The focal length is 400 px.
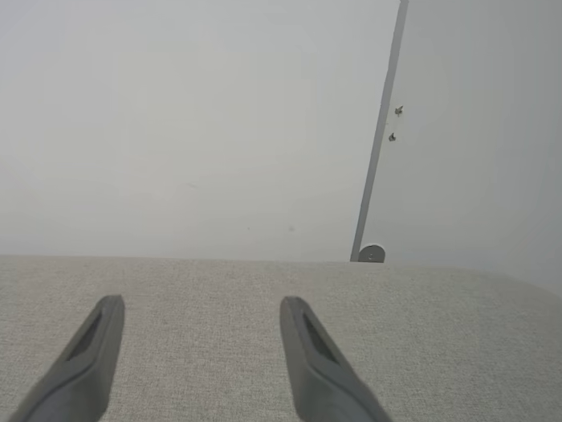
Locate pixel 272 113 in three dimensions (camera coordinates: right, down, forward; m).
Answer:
(-0.014, -0.128, 0.552)

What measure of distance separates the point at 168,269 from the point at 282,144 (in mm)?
256

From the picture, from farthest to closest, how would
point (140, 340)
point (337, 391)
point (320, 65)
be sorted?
point (320, 65) > point (140, 340) > point (337, 391)

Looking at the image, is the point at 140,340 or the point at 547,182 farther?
the point at 547,182

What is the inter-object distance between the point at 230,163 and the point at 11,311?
0.347 metres

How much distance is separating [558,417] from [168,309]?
0.281 meters

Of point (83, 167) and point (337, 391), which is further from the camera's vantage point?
point (83, 167)

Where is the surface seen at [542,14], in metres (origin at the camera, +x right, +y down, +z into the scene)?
(0.328, -0.249, 0.592)

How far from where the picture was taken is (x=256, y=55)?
0.523 m

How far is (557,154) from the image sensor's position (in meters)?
0.668

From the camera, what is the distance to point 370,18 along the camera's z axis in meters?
0.525

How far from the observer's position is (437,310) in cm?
38.2

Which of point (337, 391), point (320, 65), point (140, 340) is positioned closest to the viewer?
point (337, 391)

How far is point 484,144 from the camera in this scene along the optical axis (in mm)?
649

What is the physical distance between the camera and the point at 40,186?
545mm

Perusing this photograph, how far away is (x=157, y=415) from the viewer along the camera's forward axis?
9.08 inches

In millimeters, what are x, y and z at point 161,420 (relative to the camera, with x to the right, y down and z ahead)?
(-71, 128, 228)

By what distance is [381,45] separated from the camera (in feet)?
1.768

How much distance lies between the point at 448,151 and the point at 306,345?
61.4 centimetres

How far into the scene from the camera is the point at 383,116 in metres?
0.594

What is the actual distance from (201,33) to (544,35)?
447mm

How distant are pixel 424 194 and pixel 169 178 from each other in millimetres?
388

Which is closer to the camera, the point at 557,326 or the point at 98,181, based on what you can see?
the point at 557,326
